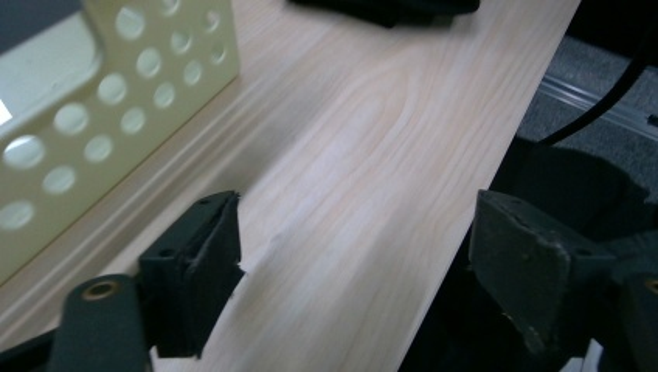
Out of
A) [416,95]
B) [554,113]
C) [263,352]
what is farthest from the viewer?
[554,113]

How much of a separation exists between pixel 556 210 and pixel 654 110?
4.259 feet

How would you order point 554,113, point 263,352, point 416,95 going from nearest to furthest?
point 263,352 < point 416,95 < point 554,113

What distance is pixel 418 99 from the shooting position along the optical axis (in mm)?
163

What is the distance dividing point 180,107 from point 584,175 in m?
0.300

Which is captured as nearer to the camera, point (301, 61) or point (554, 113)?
point (301, 61)

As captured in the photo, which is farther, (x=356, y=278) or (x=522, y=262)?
(x=356, y=278)

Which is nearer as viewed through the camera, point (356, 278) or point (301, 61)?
point (356, 278)

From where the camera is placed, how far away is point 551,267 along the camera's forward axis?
6.6 cm

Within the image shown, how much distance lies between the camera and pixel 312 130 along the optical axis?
0.149 meters

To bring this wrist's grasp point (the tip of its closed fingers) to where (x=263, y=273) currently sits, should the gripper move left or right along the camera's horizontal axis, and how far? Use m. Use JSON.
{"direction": "left", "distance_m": 0.033}

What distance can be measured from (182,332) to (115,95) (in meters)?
0.082

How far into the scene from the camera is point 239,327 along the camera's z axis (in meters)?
0.106

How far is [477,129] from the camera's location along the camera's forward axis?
155 mm

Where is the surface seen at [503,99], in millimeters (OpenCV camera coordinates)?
(87, -42, 166)

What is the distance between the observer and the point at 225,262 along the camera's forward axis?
0.084 metres

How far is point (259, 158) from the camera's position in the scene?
13.9cm

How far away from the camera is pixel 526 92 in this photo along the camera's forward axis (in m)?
0.170

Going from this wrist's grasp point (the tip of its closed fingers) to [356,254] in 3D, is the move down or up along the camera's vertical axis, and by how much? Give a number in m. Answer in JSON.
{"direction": "down", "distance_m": 0.018}

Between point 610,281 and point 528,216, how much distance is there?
0.069 ft

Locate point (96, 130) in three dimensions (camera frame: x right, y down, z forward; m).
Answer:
(-0.075, -0.018, 0.108)

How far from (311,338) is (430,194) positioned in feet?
0.234

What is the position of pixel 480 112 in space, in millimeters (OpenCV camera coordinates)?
(73, -35, 161)

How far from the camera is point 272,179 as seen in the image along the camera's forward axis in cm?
13.5

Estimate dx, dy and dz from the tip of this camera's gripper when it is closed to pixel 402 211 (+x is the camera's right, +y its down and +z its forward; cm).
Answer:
(1.9, 0.4, 1.8)

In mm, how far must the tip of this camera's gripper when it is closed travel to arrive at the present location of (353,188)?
23

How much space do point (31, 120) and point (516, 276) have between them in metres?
0.129
